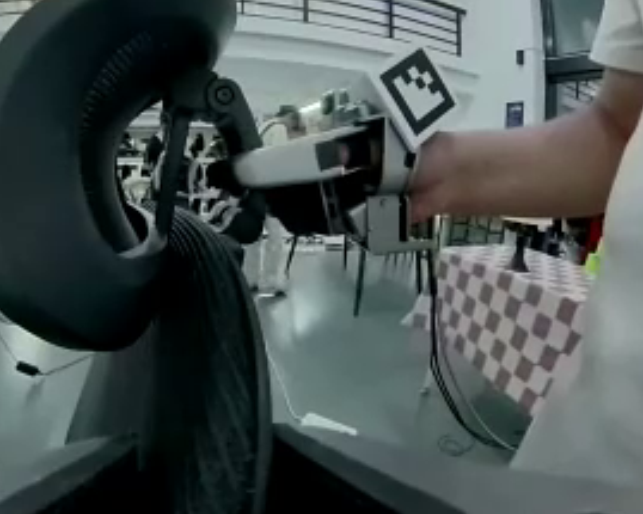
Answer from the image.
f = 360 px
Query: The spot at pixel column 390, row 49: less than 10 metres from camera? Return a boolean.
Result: True
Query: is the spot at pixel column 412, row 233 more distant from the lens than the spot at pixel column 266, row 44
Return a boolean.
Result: False
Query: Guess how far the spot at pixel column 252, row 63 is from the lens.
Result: Approx. 4.35 metres
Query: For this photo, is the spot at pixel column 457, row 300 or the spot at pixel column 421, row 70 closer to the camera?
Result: The spot at pixel column 421, row 70
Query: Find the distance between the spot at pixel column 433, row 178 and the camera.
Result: Approx. 0.31 metres
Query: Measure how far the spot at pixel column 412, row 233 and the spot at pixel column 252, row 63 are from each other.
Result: Approx. 4.84 metres
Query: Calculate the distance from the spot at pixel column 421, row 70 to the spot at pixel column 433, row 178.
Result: Approx. 0.09 metres
